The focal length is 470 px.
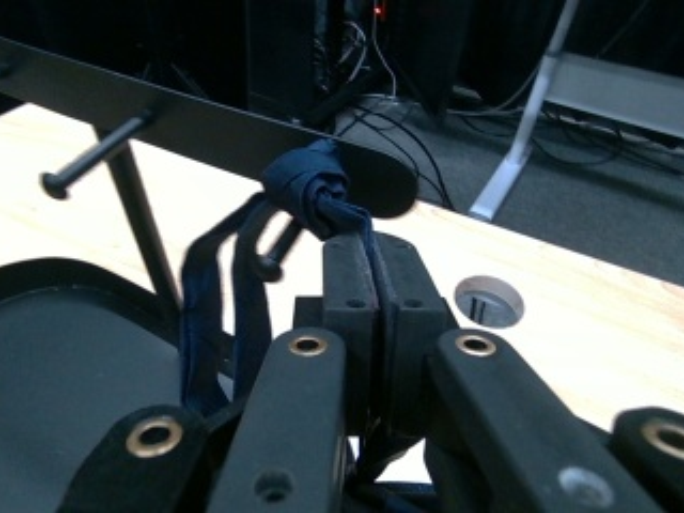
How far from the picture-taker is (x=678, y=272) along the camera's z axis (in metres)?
1.29

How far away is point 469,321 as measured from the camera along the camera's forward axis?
0.32 meters

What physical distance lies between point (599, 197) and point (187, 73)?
136.9 cm

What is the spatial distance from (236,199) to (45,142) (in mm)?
230

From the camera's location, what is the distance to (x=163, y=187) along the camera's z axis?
1.384 feet

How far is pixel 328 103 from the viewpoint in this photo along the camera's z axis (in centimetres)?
160.8

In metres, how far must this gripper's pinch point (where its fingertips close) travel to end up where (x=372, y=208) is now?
0.02

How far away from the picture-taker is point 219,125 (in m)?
0.14

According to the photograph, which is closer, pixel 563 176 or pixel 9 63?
pixel 9 63

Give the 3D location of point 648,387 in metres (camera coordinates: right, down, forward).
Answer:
(0.191, 0.082, 0.294)

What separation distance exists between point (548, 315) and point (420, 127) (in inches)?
60.52

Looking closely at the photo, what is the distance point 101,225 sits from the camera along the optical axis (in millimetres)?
382

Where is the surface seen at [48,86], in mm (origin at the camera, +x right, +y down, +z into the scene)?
(-105, -61, 162)

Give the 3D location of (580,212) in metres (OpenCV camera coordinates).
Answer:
(0.731, -0.135, 1.447)

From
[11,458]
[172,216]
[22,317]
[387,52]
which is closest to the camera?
[11,458]

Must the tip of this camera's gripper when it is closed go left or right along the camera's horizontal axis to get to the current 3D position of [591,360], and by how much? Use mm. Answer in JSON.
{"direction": "right", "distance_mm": 157}

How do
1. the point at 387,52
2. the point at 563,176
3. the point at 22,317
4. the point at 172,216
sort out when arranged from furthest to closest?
the point at 387,52 → the point at 563,176 → the point at 172,216 → the point at 22,317

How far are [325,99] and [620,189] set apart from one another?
102.4 centimetres

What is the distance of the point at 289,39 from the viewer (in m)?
1.34

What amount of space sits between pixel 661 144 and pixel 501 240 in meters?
1.70

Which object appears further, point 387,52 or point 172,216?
point 387,52

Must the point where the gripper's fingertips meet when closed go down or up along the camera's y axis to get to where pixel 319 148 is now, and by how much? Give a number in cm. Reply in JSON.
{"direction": "up", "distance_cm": 3.3}

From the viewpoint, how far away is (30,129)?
1.588 ft

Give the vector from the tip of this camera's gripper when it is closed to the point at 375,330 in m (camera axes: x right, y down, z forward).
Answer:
(0.001, 0.006, -0.031)

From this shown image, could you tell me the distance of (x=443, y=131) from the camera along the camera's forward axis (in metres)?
1.74

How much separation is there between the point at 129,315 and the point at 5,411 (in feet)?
0.28
